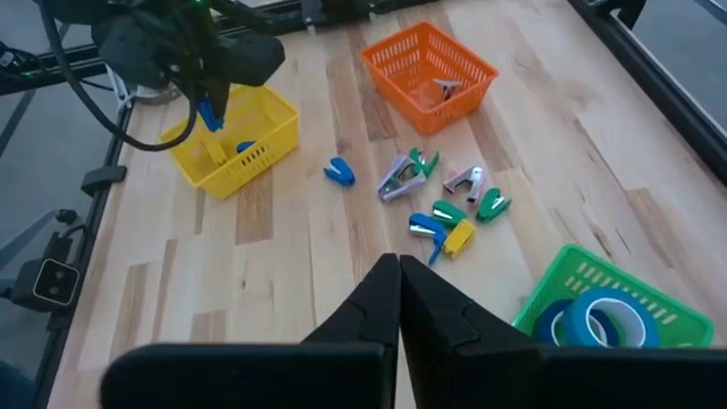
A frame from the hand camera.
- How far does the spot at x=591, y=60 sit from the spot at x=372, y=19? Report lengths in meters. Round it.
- 0.35m
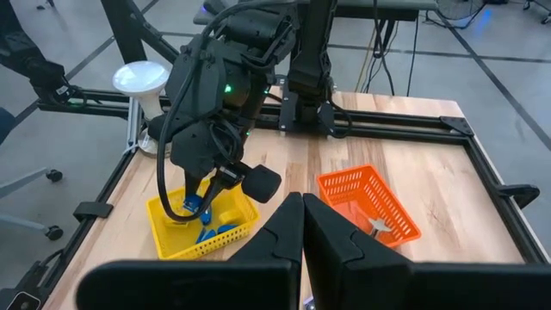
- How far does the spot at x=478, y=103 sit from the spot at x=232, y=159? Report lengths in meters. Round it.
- 2.61m
